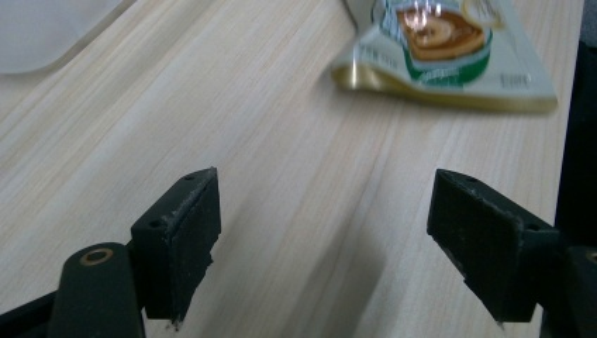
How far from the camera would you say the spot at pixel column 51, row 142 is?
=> Its depth is about 0.120 meters.
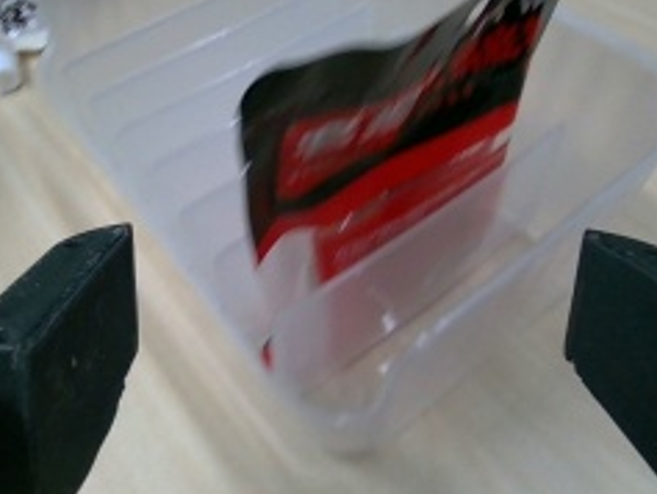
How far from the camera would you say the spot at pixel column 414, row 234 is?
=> Its depth is about 0.186 meters.
